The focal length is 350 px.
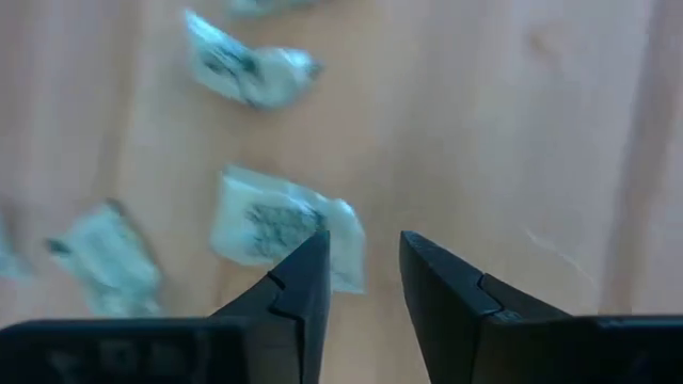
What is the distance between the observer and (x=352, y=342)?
125 millimetres

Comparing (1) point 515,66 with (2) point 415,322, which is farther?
(1) point 515,66

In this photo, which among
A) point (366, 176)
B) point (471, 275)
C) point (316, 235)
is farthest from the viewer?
point (366, 176)

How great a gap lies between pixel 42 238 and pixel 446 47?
0.561 ft

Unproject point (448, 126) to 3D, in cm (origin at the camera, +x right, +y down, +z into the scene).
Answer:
(3.8, -2.2, 12.0)

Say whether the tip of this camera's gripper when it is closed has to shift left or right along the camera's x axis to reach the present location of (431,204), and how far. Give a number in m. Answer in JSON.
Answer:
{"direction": "right", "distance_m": 0.022}

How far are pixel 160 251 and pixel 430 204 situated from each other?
0.336 ft

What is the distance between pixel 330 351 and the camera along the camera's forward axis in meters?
0.126

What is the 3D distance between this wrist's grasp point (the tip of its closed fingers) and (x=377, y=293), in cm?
2.4

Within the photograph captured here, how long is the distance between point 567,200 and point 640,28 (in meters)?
0.060

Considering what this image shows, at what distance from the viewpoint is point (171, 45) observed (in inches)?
5.10

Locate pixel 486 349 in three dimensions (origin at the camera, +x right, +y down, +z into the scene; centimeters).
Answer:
(2.6, 2.8, 6.1)

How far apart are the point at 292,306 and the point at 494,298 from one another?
0.039m

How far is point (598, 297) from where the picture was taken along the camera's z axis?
0.116 meters

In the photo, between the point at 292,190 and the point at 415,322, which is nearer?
the point at 415,322

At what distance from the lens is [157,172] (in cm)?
13.2

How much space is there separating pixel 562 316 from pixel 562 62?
0.091 meters

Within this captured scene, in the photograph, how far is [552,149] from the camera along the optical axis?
0.381ft

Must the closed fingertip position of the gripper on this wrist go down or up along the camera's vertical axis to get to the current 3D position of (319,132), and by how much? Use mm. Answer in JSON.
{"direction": "up", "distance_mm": 39}

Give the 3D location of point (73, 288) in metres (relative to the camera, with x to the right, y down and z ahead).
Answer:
(-0.106, 0.039, 0.137)

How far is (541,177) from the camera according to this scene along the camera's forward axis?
0.383ft

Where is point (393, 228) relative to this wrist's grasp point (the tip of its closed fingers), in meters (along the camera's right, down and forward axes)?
(0.008, -0.005, 0.013)

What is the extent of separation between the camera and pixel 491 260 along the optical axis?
0.119 meters

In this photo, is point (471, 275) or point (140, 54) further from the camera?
point (140, 54)

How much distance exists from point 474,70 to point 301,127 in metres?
0.063

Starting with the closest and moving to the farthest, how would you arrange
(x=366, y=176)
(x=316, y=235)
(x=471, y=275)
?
(x=471, y=275), (x=316, y=235), (x=366, y=176)

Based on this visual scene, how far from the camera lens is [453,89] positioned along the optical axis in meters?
0.119
